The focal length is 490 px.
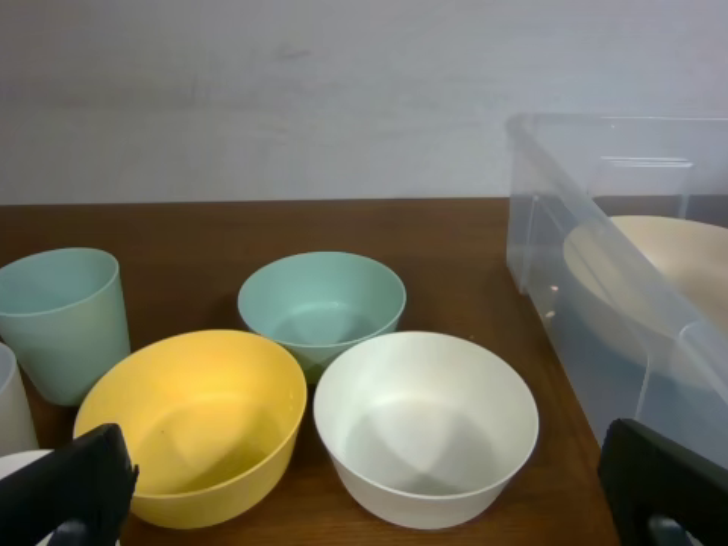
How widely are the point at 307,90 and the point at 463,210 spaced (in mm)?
230

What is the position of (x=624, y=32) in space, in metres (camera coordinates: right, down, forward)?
(0.289, -0.267, 0.537)

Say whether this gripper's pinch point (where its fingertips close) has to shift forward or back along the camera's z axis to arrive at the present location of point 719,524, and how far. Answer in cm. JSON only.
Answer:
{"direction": "back", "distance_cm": 3.1}

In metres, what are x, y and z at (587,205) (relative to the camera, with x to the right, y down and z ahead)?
(0.126, -0.038, 0.274)

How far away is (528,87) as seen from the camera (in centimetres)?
56.3

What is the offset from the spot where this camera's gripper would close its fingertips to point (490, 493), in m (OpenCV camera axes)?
(0.061, 0.073, 0.141)

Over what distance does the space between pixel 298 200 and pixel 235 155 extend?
0.300 ft

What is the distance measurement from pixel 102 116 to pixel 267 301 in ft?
1.15

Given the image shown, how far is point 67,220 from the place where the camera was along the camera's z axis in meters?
0.57

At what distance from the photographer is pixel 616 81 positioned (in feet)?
1.85

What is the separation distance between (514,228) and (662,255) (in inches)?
5.20

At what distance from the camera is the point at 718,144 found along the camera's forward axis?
1.427 feet

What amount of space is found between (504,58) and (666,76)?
197 mm

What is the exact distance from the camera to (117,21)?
515mm

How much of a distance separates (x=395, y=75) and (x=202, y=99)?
0.22 meters

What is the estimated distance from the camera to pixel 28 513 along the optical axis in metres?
0.07

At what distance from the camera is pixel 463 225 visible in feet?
1.84

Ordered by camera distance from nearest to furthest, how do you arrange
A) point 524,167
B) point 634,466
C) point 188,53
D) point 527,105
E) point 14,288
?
point 634,466 < point 14,288 < point 524,167 < point 188,53 < point 527,105

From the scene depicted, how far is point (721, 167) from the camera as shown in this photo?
44.5 cm

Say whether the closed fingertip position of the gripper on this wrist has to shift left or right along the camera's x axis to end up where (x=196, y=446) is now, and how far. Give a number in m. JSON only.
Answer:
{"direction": "left", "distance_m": 0.101}

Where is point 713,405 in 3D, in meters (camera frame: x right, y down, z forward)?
(0.128, 0.049, 0.177)

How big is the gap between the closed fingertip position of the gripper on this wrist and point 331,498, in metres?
0.20

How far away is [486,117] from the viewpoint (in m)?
0.58

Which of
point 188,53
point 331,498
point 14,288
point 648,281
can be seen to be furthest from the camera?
point 188,53

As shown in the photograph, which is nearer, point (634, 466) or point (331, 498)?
point (634, 466)

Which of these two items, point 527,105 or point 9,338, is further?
point 527,105

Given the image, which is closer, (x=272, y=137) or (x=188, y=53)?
(x=188, y=53)
